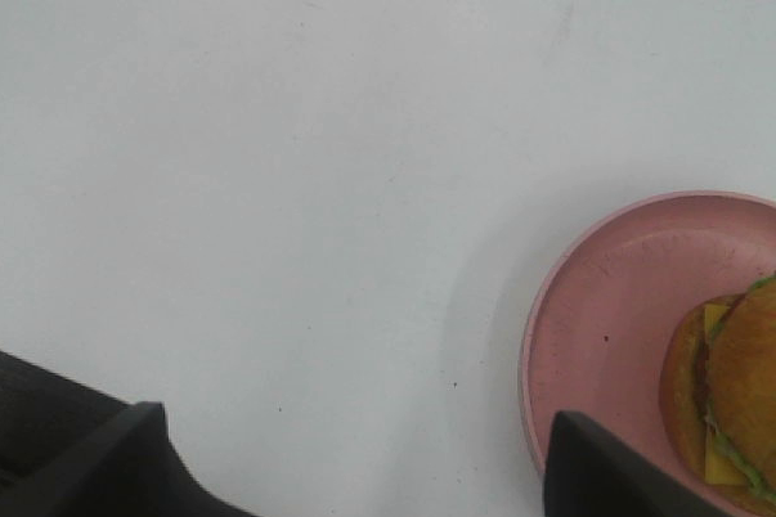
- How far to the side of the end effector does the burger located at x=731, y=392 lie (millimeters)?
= 149 right
